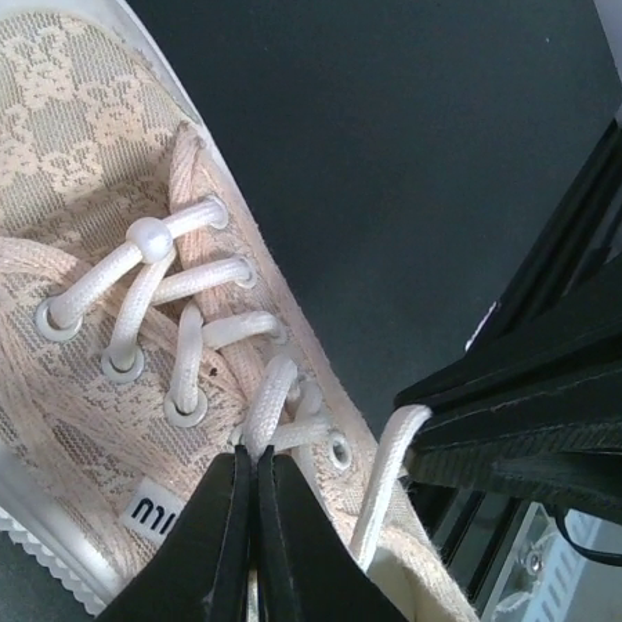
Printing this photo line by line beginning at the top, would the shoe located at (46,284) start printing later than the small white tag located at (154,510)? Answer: no
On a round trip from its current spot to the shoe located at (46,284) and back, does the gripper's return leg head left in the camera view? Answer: no
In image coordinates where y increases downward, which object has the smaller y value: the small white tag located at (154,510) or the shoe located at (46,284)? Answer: the shoe
